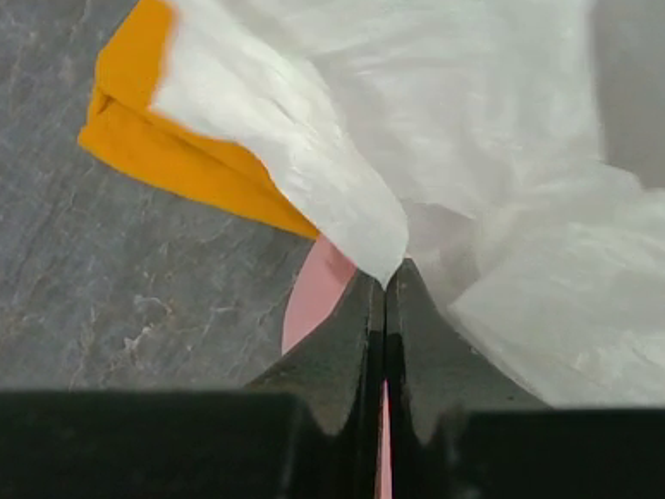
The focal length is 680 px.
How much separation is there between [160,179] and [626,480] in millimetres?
400

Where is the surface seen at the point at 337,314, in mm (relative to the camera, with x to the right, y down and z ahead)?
(1, 10, 113)

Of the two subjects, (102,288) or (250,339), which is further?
(102,288)

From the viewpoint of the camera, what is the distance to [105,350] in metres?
0.415

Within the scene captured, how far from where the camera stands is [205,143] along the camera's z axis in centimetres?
39.1

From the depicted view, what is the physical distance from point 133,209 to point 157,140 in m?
0.046

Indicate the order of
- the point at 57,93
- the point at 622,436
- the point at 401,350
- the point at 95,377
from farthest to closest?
the point at 57,93, the point at 95,377, the point at 401,350, the point at 622,436

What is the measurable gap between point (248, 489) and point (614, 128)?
221mm

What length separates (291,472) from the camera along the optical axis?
38mm

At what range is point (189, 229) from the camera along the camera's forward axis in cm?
40.5

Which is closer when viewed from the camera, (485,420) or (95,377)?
(485,420)

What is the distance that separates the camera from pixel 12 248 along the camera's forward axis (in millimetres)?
452

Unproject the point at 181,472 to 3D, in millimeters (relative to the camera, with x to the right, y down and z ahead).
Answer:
(-7, 10, 33)

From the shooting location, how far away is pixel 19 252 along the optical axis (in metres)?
0.450

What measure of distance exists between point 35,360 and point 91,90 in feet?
0.568

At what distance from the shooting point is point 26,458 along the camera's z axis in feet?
0.113

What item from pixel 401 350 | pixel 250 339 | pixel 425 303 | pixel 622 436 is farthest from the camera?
pixel 250 339

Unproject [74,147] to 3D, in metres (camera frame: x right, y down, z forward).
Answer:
(-0.166, -0.067, 0.447)

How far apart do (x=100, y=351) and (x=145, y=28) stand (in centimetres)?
20.1

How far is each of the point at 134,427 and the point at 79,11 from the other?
0.490 meters

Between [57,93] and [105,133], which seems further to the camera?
[57,93]

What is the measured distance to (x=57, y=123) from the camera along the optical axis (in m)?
0.455

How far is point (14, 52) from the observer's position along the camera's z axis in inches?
18.88
